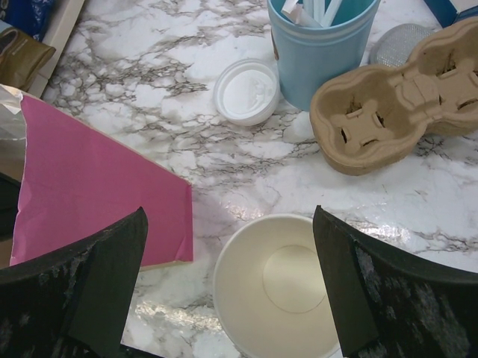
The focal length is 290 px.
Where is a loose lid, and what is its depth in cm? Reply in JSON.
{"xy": [246, 91], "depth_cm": 41.0}
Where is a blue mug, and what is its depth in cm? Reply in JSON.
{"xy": [321, 45], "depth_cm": 27.9}
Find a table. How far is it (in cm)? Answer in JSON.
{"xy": [149, 45], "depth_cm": 49.8}
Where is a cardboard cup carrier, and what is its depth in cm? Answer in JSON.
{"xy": [396, 89], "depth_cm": 30.5}
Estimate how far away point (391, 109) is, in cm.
31.7
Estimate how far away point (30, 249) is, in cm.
14.9
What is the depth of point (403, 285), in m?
0.068
